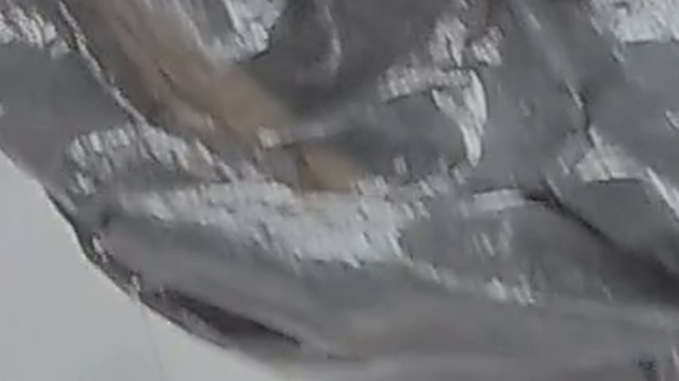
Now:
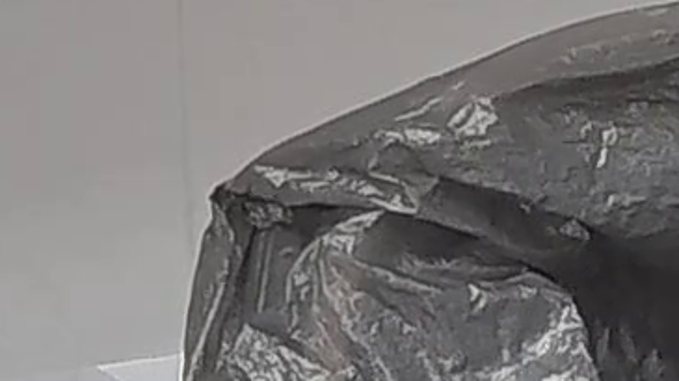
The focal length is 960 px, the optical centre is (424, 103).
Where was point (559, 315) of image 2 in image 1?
out of view
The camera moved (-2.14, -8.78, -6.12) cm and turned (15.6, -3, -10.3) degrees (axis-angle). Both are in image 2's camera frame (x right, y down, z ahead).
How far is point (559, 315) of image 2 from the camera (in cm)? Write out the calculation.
Same point in image 1: out of view, so can't triangulate
Depth ≈ 22.9 cm
